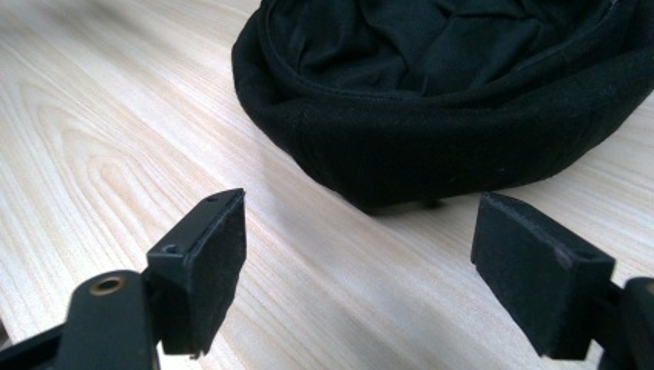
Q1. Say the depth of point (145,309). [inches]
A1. 2.1 inches, roughly.

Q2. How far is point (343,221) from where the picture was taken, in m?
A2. Looks like 0.153 meters.

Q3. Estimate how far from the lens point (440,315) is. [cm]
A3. Looks like 12.6 centimeters.

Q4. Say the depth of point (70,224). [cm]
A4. It's roughly 17.2 centimeters from the lens.

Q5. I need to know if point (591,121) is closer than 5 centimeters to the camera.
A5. No

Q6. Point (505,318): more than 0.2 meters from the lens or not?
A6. No

